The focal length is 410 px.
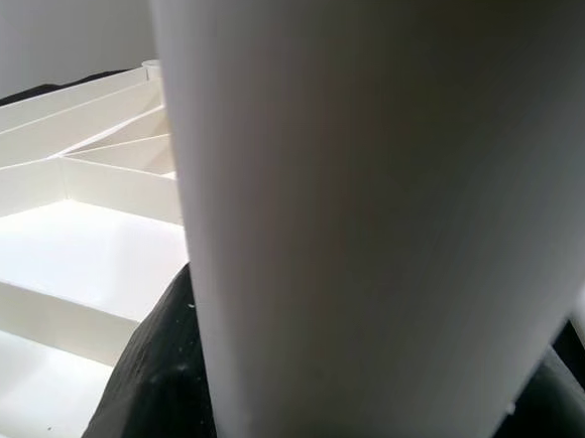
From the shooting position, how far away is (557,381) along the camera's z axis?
0.210 feet

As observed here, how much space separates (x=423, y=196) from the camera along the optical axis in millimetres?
47

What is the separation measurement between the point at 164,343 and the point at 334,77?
1.82 inches

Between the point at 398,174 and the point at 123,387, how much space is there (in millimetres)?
49

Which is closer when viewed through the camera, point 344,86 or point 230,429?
point 344,86

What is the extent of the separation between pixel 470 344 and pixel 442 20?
0.139ft

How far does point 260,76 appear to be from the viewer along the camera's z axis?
4.5 centimetres

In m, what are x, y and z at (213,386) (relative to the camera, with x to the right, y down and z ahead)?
(-0.012, 0.026, 0.063)

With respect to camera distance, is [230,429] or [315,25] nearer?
[315,25]

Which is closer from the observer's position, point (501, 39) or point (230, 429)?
point (501, 39)

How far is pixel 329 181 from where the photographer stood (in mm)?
47

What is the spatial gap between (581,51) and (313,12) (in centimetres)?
2.8

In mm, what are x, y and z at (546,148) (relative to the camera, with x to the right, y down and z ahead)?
(28, -8, 46)

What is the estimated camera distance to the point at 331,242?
5.1cm

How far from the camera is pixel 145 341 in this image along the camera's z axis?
6.4 cm

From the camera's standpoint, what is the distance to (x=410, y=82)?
4.2 centimetres

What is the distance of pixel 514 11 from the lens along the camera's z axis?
3.9 cm

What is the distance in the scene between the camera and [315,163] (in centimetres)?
4.7

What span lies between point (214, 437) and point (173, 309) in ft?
0.07

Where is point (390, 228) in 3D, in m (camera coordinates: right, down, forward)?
(0.012, 0.001, 0.049)
